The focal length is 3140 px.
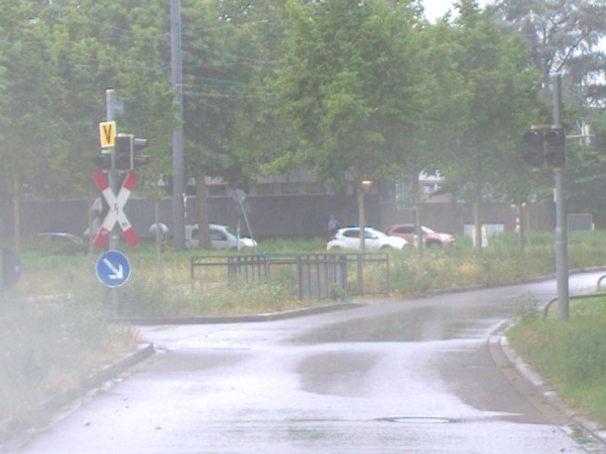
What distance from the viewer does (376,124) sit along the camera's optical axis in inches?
2724

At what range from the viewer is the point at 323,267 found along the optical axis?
2641 inches

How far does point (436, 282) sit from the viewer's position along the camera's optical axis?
66702 mm

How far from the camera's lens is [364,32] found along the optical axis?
70106mm

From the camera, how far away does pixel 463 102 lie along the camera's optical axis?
76.3m

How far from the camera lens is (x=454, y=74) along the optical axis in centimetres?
6979

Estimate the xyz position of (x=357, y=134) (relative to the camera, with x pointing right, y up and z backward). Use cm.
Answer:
(121, 206, -7029)

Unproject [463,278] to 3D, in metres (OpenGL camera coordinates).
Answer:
(3.54, -1.15, -69.36)

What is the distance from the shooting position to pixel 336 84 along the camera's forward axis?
70594 millimetres

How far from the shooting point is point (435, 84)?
2740 inches

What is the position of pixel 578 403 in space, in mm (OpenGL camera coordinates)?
(2362, -1506, -26960)

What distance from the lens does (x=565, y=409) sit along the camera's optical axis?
26.1m
